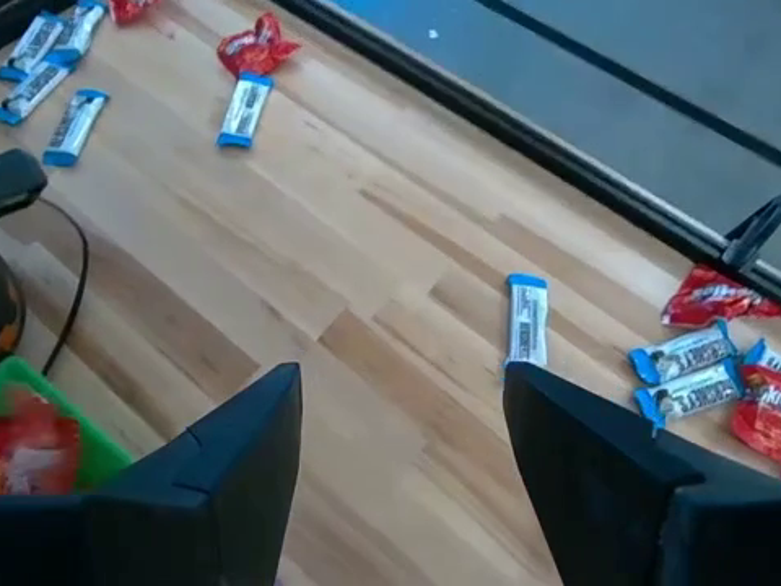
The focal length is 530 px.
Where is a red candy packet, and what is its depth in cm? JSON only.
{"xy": [253, 51], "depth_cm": 55.4}
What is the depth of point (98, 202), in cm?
47.9
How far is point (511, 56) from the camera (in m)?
1.838
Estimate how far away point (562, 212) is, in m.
0.493
